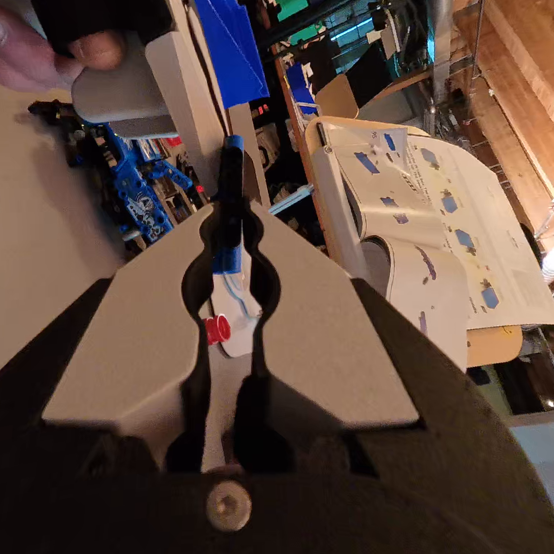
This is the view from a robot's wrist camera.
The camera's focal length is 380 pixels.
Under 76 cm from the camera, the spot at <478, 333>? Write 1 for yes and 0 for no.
1

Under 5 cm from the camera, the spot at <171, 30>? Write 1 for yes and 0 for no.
0

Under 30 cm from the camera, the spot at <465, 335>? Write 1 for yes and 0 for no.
0

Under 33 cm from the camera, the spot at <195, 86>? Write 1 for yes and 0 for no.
1

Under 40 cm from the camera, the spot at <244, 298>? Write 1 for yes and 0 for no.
0

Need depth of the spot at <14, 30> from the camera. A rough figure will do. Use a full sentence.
The z-distance from the camera to the spot at <14, 30> is 0.14 m.

